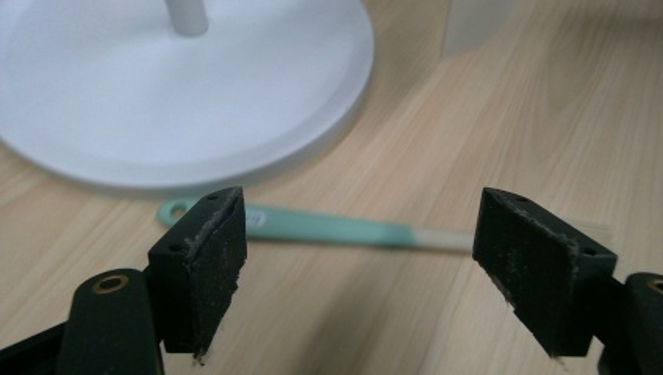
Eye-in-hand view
Prompt: What's the camera depth reading for pixel <118, 50>? (Unit: millimetres) A rough figure will do. Just the number.
Response: 180

Prompt: distance from camera to pixel <321, 242>? (Unit: millimetres) A rough figure will do. Just the number.
Response: 146

Prompt: Which is farther out, pixel <438, 349> or pixel <449, 125>?
Response: pixel <449, 125>

Prompt: How much distance separates the camera from pixel <39, 213>? (Unit: millimetres) A rough figure will do. Just the number.
Response: 143

Prompt: Next, the distance between pixel <438, 349> and pixel <39, 213>. (Unit: millimetres) A rough figure will do. Just the number.
Response: 173

Prompt: depth of pixel <179, 194>
(Unit: millimetres) A rough figure will do. Just the number.
Response: 146

Prompt: Depth reading at pixel <80, 192>? (Unit: millimetres) A rough figure will do. Just the number.
Response: 148

